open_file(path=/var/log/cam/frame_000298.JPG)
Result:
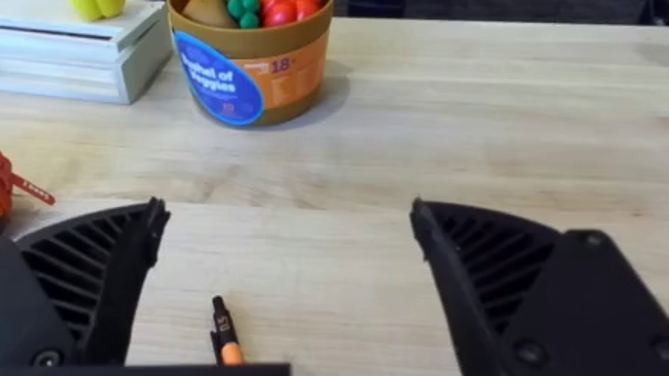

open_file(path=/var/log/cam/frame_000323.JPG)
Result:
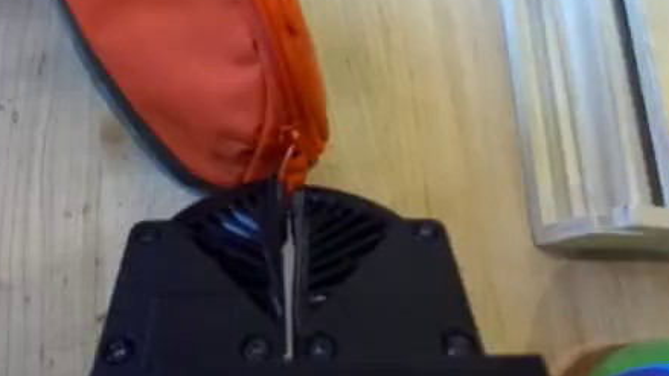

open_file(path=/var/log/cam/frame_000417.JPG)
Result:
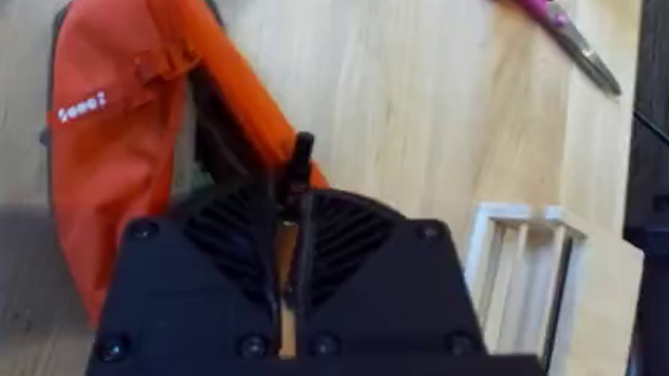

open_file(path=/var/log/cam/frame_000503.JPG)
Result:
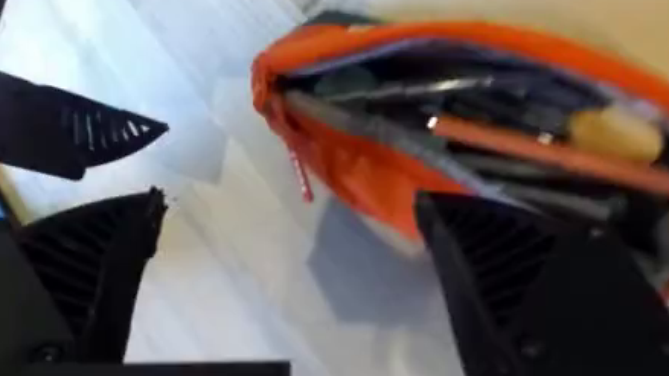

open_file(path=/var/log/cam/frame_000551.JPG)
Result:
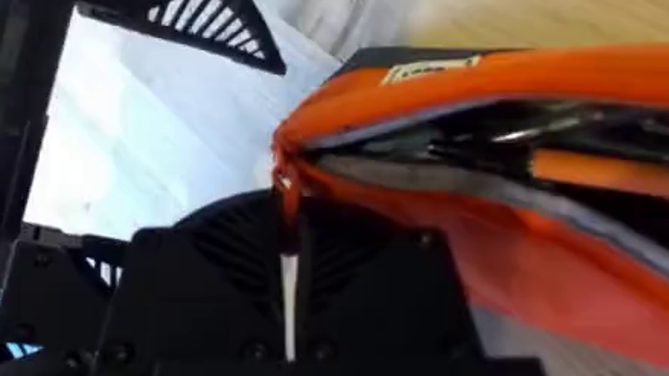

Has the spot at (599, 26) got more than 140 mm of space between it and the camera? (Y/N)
Y.
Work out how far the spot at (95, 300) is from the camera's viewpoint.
223 mm.
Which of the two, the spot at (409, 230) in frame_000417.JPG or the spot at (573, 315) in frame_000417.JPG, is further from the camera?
The spot at (573, 315) in frame_000417.JPG.
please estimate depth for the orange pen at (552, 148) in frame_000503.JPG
271 mm.
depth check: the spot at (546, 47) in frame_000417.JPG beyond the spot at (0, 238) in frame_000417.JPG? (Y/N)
Y.
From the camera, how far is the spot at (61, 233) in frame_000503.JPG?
146 mm.
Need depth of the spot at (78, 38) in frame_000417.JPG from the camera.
209 mm.
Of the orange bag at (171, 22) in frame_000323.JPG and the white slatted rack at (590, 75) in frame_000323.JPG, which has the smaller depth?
The orange bag.
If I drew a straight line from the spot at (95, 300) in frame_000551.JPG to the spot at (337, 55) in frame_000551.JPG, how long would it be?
170 mm.
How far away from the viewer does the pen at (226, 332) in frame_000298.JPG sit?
319 mm.
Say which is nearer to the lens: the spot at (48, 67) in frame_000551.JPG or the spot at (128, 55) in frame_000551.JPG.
The spot at (48, 67) in frame_000551.JPG.
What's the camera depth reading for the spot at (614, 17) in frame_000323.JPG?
312 mm.
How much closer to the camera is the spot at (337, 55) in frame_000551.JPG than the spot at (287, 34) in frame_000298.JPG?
123 mm.
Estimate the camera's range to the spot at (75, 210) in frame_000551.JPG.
421 mm.
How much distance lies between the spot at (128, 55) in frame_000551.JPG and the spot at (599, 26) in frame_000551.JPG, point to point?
288 mm.
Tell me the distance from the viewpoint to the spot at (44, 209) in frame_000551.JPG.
441 mm.
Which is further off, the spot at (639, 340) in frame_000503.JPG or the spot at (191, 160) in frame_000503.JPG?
The spot at (191, 160) in frame_000503.JPG.
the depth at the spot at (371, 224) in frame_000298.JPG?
406 mm.
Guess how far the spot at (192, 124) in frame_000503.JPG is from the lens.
388 mm.
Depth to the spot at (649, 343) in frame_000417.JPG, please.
1260 mm.
